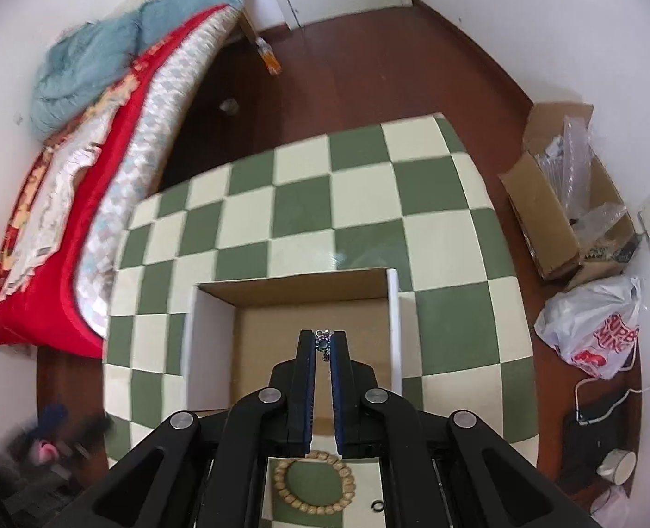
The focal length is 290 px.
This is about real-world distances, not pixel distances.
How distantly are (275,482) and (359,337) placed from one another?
0.17 m

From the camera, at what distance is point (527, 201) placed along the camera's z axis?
0.56 metres

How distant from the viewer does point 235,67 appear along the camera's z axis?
148.7 centimetres

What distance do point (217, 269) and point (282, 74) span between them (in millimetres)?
1394

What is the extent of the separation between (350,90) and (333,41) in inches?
24.69

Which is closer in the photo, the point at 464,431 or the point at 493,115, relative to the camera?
the point at 464,431

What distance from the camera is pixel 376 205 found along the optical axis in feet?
1.00

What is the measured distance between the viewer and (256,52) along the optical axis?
1.52 meters

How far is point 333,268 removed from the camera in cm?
29.3

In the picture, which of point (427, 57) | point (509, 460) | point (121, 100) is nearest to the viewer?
point (509, 460)

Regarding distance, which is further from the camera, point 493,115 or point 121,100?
point 493,115

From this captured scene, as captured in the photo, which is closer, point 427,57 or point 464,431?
point 464,431

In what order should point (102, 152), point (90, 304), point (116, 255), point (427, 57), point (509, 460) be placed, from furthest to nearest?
point (427, 57)
point (102, 152)
point (116, 255)
point (90, 304)
point (509, 460)

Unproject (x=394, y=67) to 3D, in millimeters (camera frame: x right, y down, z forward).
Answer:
(325, -913, 1070)

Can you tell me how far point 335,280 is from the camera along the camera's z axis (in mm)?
228

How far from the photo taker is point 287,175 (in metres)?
0.36

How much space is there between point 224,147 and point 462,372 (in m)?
1.24

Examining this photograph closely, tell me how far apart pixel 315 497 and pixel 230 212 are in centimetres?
35.5

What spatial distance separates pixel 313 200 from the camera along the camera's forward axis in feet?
1.09

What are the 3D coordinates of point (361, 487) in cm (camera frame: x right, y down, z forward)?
(3.4, 20.7, 20.2)

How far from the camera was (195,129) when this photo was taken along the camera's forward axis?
128.0 centimetres

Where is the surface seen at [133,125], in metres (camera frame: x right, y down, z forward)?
(-0.518, -0.378, 0.575)

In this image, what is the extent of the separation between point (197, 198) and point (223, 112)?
3.812 feet
